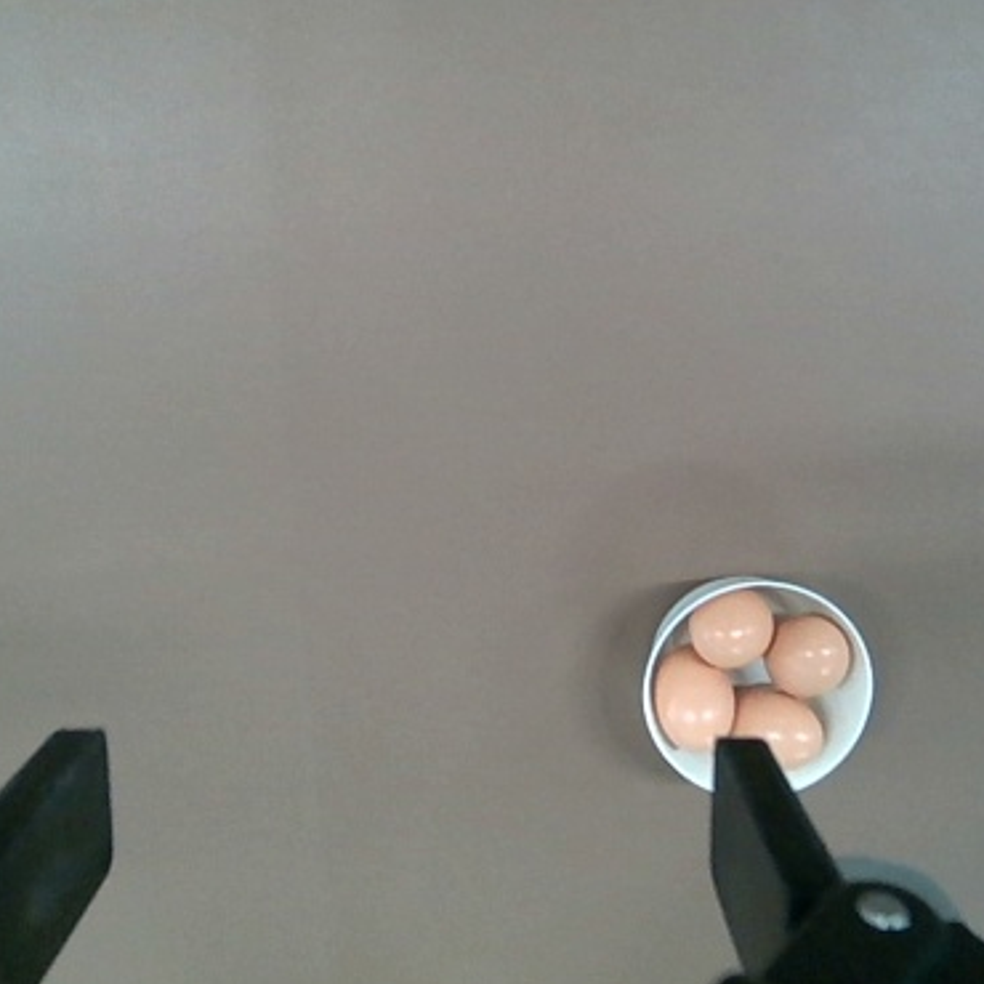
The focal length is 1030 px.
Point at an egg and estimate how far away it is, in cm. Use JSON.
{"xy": [690, 692], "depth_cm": 52.5}
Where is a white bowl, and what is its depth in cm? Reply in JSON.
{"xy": [844, 711], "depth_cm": 53.4}
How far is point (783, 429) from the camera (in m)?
0.554
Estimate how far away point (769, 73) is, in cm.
53.1
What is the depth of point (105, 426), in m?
0.556
